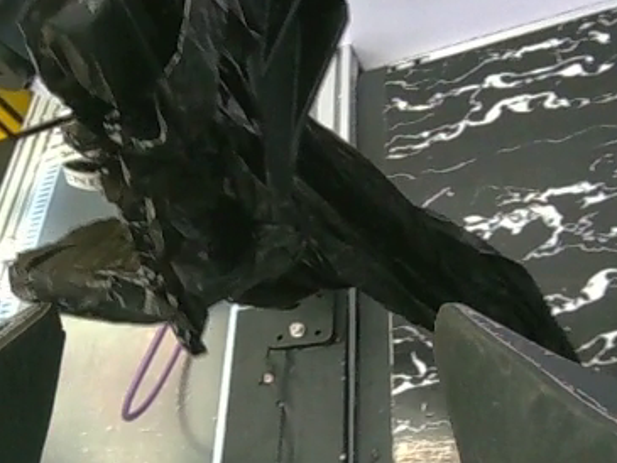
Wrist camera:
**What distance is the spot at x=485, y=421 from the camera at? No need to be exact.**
12 centimeters

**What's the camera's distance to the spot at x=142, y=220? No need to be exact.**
14 centimeters

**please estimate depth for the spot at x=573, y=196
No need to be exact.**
62 centimeters

